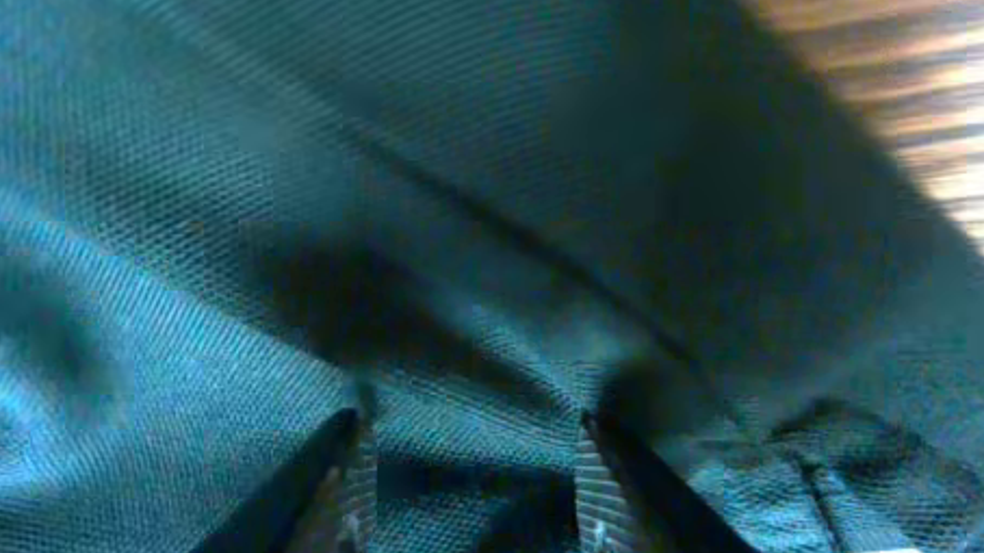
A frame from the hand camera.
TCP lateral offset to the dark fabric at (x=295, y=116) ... left by 2.0 centimetres
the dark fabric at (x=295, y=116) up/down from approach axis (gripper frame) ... up by 4.6 centimetres
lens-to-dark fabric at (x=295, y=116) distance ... 8.0 centimetres
